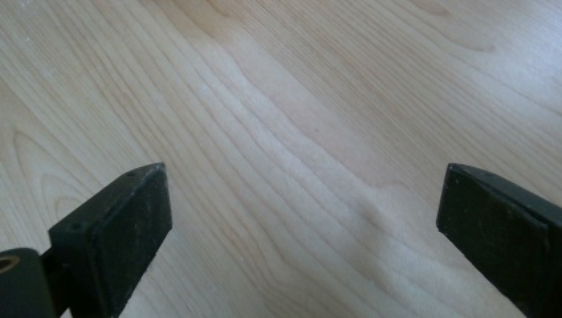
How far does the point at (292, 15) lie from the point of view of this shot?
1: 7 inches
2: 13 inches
1
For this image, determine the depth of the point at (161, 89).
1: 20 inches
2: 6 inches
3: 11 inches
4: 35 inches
2
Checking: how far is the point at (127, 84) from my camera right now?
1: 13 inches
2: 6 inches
2
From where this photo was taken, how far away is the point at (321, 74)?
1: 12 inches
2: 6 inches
2
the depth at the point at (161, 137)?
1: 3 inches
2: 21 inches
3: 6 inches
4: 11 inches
3
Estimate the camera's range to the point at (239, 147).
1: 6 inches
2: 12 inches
1
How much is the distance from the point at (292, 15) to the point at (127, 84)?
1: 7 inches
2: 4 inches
2
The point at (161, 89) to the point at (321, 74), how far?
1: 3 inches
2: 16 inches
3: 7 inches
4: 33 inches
1
